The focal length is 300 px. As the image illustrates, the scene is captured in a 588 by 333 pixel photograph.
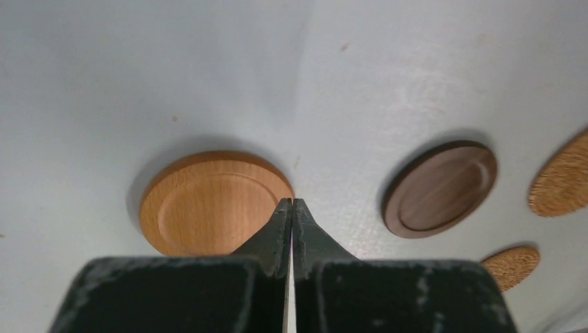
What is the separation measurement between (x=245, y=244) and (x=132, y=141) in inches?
3.58

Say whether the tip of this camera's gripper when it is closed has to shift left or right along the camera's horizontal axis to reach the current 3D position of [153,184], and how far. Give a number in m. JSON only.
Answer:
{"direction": "left", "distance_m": 0.073}

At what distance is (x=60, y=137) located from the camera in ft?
0.44

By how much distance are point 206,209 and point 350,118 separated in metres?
0.10

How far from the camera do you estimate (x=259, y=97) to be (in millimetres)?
144

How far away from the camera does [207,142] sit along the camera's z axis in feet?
0.50

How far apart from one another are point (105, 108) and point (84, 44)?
0.089 feet

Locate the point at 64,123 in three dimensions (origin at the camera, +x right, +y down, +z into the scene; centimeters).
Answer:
(-10.2, -1.9, 13.0)

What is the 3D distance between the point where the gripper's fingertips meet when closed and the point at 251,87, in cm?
6.0

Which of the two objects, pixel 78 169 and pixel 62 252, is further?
pixel 62 252

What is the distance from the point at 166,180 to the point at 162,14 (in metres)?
0.08

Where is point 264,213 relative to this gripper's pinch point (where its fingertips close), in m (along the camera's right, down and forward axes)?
(-0.018, 0.009, 0.033)

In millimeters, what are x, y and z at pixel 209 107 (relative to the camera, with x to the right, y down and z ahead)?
(-41, -28, 142)

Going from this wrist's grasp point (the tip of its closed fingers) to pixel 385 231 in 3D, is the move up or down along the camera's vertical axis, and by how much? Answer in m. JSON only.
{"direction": "down", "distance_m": 0.032}

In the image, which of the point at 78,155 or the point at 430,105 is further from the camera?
the point at 430,105

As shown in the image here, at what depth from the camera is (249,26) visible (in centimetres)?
12.4

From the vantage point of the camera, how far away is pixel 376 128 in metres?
0.17

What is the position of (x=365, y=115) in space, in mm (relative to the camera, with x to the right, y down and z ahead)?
(38, -28, 165)

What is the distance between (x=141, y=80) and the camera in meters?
0.13

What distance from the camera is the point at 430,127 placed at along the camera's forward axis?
18.3cm

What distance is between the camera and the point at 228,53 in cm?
12.9

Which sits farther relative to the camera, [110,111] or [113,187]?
[113,187]

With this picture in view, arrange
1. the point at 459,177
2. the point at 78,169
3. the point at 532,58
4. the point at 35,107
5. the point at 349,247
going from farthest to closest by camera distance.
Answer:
1. the point at 349,247
2. the point at 459,177
3. the point at 532,58
4. the point at 78,169
5. the point at 35,107

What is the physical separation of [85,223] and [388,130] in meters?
0.18

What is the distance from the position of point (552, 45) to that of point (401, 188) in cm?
11.6

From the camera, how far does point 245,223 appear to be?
0.18 meters

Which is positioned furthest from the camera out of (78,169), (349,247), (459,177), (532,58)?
(349,247)
